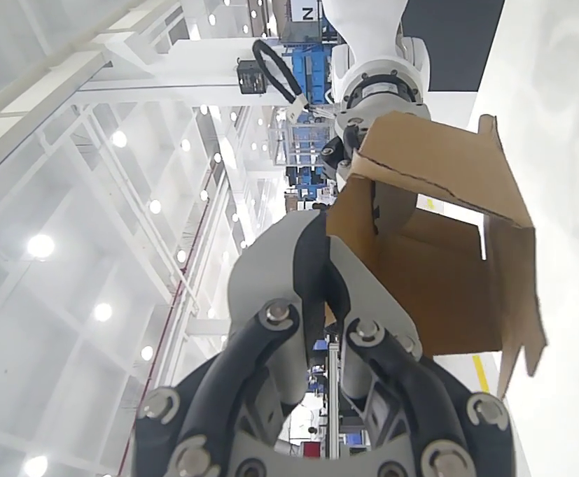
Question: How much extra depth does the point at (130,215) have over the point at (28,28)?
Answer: 1.39 m

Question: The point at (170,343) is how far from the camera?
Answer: 6.53 m

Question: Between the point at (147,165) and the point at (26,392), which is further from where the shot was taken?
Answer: the point at (147,165)

